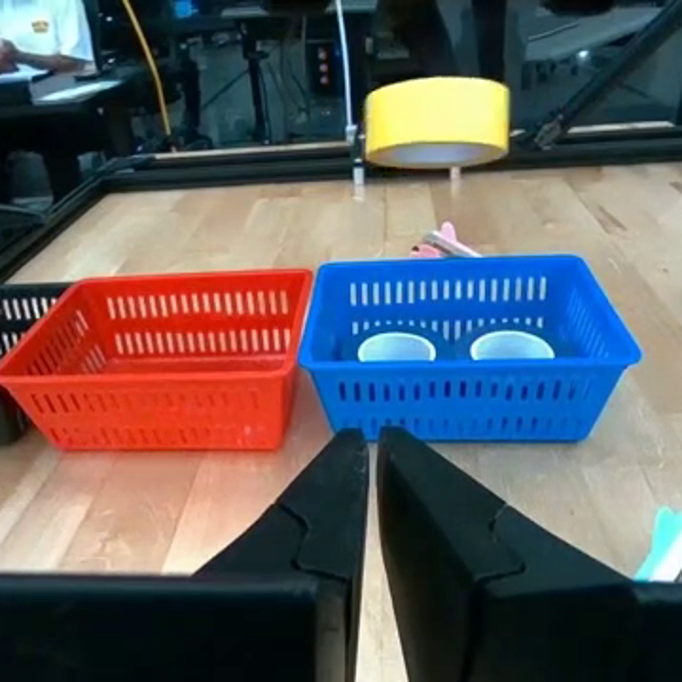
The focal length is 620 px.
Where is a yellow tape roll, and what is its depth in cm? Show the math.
Position in the image: (438, 125)
Edges: (366, 123), (508, 123)
Apparent size = 508 − 366 = 142 px
Physical size ≈ 6.1 cm
Distance = focal length × physical size / apparent size = 620 × 6.1 / 142 = 26.6 cm
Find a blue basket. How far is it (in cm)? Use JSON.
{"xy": [459, 398], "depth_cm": 29.2}
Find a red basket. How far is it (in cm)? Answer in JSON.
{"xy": [188, 332], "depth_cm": 39.8}
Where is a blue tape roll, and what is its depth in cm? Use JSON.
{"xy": [394, 328], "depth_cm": 38.4}
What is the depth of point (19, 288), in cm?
39.6
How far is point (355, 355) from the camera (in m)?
0.37
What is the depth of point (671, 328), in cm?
39.0
